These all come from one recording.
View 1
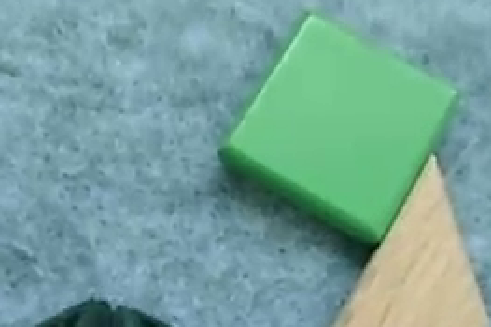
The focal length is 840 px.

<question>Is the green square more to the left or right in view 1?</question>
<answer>right</answer>
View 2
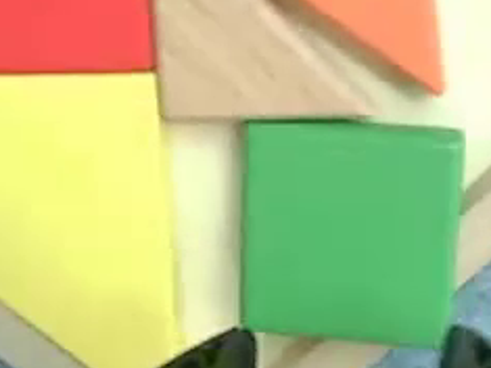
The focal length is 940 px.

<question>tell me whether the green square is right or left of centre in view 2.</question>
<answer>right</answer>
